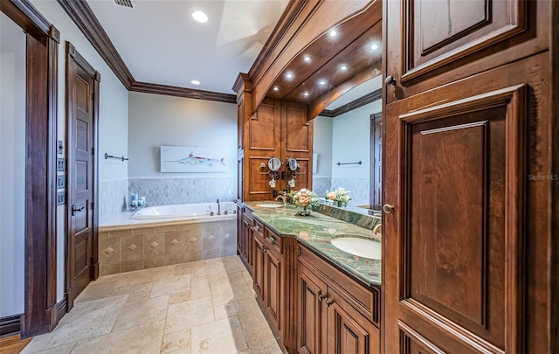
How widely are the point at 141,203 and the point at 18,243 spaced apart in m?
2.00

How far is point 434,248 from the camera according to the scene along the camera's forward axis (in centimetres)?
67

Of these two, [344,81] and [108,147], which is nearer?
[344,81]

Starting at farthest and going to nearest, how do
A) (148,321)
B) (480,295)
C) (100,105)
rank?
(100,105)
(148,321)
(480,295)

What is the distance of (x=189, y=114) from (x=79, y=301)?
307 cm

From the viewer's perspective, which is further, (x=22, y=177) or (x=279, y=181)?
(x=279, y=181)

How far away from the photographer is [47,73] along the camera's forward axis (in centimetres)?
175

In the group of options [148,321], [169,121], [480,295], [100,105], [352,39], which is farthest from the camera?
[169,121]

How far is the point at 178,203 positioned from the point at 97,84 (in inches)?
84.2

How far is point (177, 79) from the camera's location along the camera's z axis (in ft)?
11.7

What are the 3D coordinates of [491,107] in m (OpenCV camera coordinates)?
(0.50, -0.17, 0.53)

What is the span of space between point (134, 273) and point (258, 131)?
2.43 meters

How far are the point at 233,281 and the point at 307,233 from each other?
1.56m

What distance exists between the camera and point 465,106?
1.87 ft

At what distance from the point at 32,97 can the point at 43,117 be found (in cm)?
16

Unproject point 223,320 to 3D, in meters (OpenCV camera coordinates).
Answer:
(-0.49, 1.25, 1.94)

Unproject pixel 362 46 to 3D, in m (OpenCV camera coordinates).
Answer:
(0.62, -0.98, 1.67)

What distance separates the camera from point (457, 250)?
0.61 meters

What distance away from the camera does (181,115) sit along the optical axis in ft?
13.3

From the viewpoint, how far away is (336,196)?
6.75 ft

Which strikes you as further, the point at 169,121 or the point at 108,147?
the point at 169,121

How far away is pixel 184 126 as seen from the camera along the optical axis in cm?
407

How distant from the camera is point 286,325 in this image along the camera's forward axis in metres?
1.51
